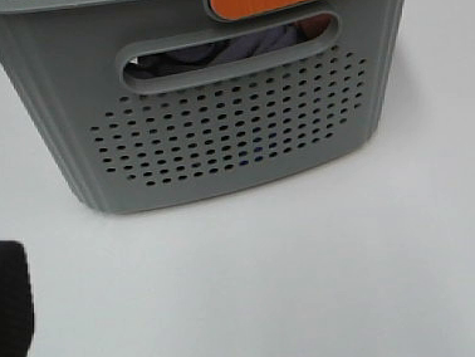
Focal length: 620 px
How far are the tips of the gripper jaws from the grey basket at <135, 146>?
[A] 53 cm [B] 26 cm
[B]

